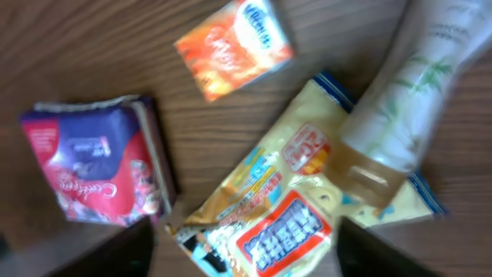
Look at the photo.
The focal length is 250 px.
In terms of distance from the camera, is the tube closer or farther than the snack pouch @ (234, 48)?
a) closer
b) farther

a

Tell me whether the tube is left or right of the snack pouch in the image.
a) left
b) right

b

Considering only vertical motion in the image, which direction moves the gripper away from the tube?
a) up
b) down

b

